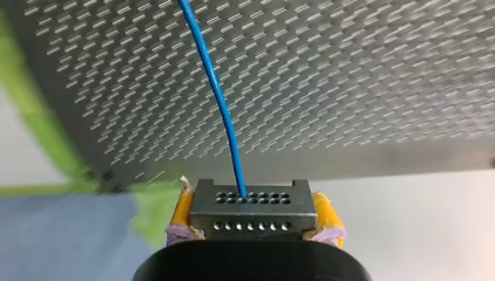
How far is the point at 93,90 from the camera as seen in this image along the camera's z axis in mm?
390

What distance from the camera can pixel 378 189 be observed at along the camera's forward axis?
0.485 m

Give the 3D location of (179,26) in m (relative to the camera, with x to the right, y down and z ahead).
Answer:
(-0.066, -0.116, 0.331)

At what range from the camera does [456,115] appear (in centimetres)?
38.6

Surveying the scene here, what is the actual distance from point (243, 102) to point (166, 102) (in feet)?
0.286

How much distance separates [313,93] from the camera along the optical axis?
0.375m

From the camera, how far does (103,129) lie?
429 mm

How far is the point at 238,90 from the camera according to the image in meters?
0.378

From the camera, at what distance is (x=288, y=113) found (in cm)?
39.8

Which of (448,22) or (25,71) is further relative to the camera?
(25,71)

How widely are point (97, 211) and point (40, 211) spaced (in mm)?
99

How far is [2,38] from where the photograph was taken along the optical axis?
0.351m

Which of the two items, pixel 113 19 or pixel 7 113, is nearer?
pixel 113 19

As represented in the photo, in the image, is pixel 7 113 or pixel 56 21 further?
pixel 7 113

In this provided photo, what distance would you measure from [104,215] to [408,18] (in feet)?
1.925

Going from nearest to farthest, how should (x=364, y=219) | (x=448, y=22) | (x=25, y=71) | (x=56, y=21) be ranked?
1. (x=448, y=22)
2. (x=56, y=21)
3. (x=25, y=71)
4. (x=364, y=219)

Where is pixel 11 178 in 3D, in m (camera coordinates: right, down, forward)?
(-0.345, 0.041, 0.514)

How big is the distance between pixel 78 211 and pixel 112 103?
338 millimetres

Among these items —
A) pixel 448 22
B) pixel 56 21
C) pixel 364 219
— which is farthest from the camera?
pixel 364 219

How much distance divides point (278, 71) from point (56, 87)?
244 mm

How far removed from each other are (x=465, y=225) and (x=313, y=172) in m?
0.271

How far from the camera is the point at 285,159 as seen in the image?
0.449 meters

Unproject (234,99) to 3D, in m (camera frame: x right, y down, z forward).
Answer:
(-0.016, -0.055, 0.388)
